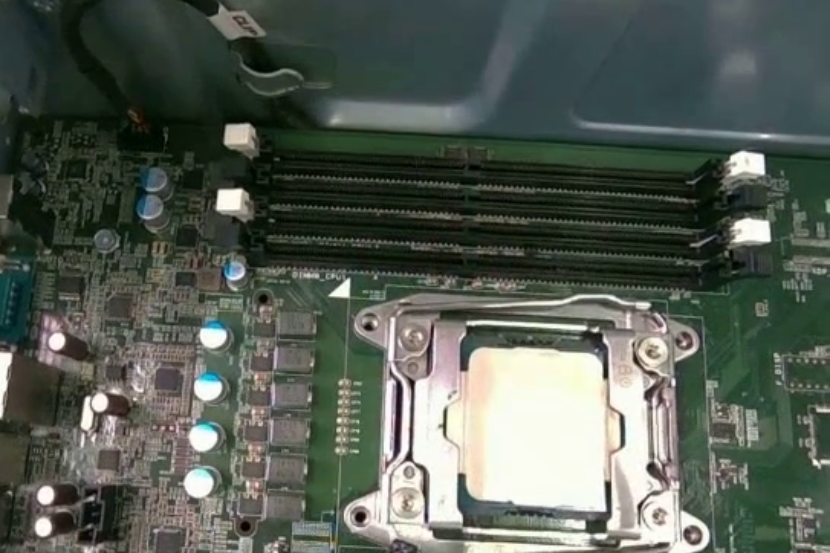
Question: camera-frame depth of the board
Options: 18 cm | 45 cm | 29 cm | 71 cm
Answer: 18 cm

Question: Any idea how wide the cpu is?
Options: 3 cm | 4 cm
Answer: 4 cm

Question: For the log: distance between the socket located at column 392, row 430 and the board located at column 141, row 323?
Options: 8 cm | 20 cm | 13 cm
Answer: 8 cm

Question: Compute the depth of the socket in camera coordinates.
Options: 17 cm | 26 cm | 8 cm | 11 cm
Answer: 17 cm

